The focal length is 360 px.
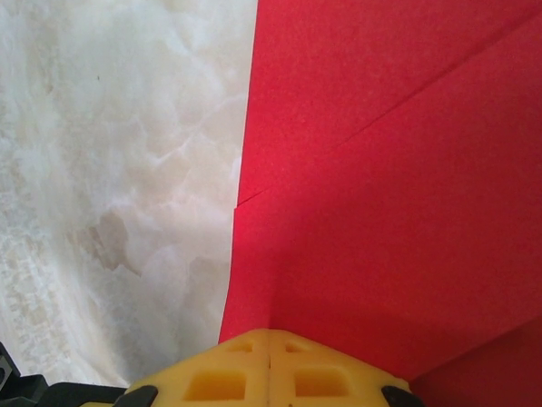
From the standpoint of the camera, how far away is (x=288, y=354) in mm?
74

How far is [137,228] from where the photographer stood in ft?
0.432

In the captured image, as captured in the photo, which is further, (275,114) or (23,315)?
(23,315)

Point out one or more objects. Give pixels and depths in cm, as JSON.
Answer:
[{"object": "paper", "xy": [389, 172], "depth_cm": 6.3}]

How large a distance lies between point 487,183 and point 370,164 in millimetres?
19

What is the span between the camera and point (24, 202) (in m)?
0.238

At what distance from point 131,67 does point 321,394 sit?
0.347ft

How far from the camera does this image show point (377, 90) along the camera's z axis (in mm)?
62

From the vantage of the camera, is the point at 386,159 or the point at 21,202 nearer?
the point at 386,159

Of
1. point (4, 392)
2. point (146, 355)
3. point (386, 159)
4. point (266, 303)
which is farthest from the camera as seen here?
point (146, 355)

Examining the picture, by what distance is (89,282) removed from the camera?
0.182 meters

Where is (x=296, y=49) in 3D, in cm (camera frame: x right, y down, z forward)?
(0.5, -3.0, 7.0)

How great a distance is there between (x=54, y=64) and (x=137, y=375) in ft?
0.472

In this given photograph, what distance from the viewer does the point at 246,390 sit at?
0.204 feet

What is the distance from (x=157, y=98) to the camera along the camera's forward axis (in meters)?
0.105

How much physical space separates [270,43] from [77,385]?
0.133 metres

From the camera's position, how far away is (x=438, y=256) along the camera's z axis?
0.061m

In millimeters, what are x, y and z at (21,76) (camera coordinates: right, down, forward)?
(-130, -66, 186)
